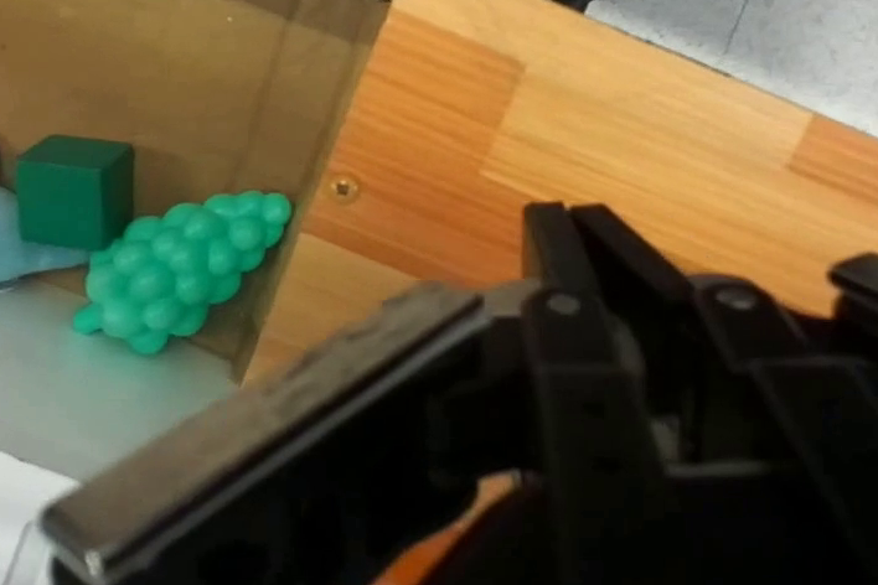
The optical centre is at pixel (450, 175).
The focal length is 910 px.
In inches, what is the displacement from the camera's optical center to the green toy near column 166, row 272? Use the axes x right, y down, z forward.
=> (-3.6, 1.3, 11.9)
